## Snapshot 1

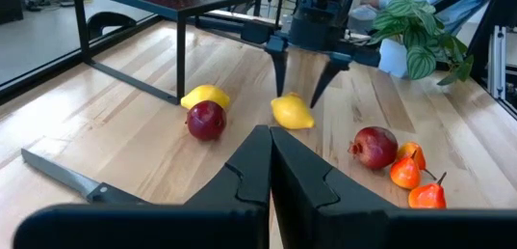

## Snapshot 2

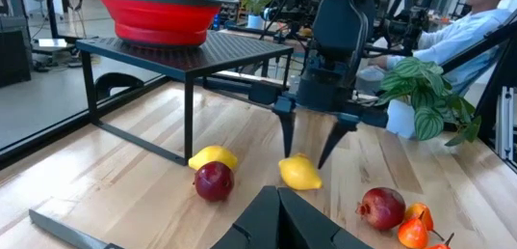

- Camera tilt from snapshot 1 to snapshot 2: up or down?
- Up.
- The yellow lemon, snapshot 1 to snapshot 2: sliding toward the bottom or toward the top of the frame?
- Toward the bottom.
